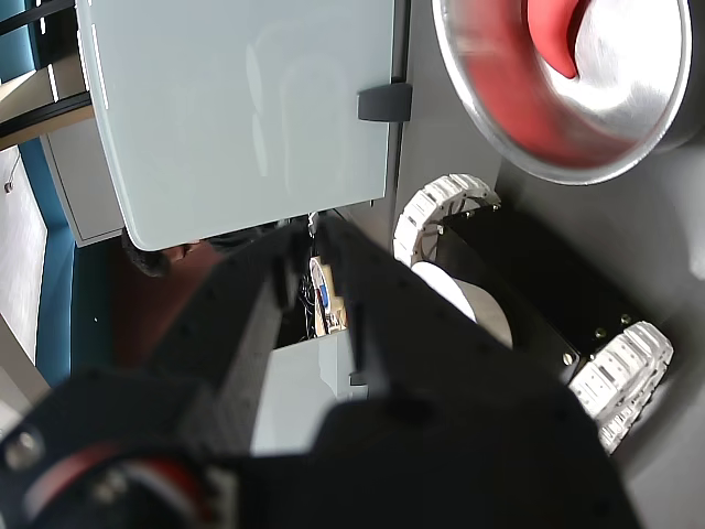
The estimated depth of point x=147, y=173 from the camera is 0.521 meters.
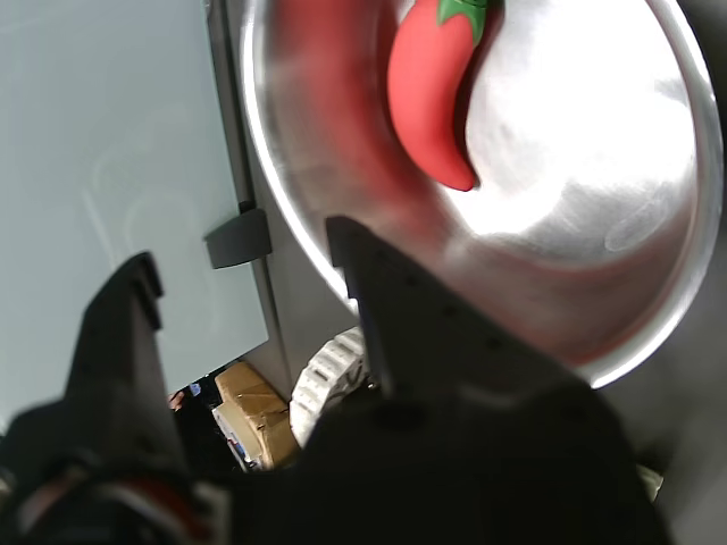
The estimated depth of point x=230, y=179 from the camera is 0.479 meters.
